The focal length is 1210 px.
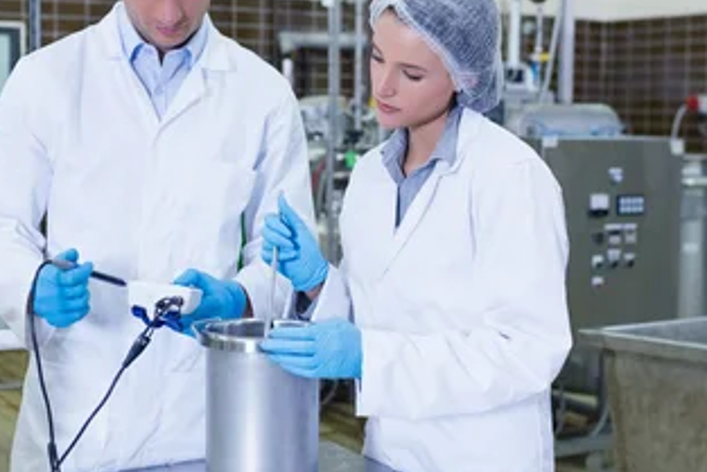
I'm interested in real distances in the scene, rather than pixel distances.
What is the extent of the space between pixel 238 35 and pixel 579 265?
267cm

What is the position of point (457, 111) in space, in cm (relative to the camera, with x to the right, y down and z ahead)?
(14, -17, 168)

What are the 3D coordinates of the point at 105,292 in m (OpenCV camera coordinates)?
(-0.37, 0.08, 1.81)

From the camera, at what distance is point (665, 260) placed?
14.5ft

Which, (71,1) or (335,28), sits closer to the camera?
(335,28)

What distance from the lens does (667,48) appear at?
6949 millimetres

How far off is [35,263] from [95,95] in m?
0.28

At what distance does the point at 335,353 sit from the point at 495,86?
1.91 feet

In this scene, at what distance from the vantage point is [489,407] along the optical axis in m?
1.49

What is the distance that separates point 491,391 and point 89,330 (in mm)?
657

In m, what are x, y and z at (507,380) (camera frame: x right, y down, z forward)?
(0.18, 0.17, 1.46)

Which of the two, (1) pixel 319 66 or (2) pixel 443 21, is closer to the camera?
(2) pixel 443 21

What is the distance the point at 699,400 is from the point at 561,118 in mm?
1886

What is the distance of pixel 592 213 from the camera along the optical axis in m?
4.23

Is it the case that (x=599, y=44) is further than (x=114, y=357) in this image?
Yes

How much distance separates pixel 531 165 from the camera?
5.09ft

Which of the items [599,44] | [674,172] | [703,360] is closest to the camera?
[703,360]

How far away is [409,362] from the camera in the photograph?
56.9 inches

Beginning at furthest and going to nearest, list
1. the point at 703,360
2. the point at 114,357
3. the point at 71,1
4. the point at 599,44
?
the point at 599,44 > the point at 71,1 > the point at 703,360 > the point at 114,357

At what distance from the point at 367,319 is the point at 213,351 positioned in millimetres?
388

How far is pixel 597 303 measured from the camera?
4.26 meters

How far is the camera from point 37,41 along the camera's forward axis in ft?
19.1

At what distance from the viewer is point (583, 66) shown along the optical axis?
288 inches
